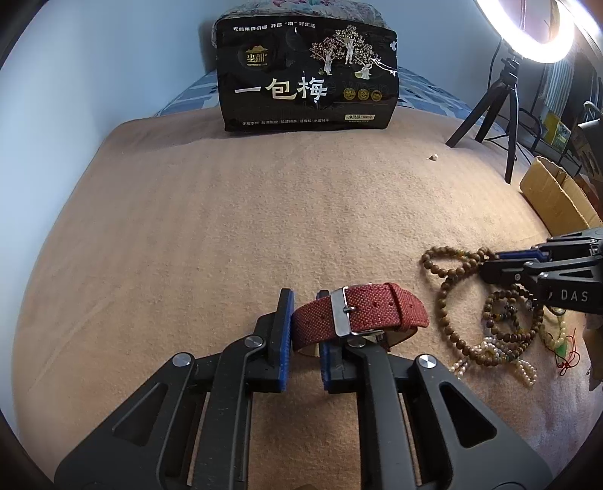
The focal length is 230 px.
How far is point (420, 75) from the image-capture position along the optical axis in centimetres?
114.5

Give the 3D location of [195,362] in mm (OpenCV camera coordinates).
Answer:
(-36, 42, 64)

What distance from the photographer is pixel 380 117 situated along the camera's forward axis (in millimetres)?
280

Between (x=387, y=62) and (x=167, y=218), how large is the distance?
0.319 m

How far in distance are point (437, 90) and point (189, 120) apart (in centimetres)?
92.5

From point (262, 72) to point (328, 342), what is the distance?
0.267m

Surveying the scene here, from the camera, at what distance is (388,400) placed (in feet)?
0.159

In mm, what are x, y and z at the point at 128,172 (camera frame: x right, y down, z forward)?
(-210, -78, 214)

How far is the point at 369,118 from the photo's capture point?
278mm

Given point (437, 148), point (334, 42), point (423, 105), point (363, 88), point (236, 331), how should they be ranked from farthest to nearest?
point (423, 105) > point (437, 148) > point (363, 88) > point (334, 42) > point (236, 331)

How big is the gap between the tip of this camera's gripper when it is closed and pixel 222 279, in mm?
52

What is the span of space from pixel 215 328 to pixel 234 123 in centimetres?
23.3

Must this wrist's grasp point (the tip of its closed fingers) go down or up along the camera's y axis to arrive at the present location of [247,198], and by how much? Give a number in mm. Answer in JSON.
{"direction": "up", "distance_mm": 68}

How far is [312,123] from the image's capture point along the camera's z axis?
0.267m

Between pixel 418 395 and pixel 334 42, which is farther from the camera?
pixel 334 42

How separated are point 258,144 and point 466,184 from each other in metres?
0.250

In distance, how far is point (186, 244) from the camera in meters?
0.155

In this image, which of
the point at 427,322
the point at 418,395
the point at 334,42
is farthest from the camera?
the point at 334,42

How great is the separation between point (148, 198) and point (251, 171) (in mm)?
106

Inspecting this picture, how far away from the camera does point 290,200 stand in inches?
7.34

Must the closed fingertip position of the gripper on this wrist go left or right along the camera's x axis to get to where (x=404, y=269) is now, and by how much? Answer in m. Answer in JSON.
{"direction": "right", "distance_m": 0.070}

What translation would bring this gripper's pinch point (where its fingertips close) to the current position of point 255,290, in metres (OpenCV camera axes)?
(-0.028, -0.003, 0.006)

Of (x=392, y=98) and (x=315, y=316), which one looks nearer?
(x=315, y=316)

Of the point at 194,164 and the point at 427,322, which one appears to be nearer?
the point at 427,322

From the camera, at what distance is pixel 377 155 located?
241 mm

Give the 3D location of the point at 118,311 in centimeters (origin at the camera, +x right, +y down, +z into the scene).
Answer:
(-12.5, 5.1, 11.5)

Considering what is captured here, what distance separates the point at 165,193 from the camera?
189 mm
